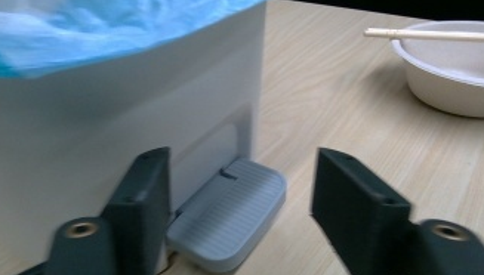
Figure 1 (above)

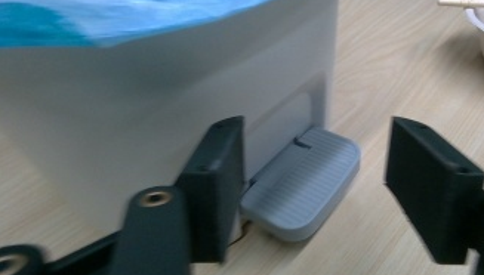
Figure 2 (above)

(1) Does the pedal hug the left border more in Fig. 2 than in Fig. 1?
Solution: no
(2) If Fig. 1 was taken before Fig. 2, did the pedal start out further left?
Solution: yes
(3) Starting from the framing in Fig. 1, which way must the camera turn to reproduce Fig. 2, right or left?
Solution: left
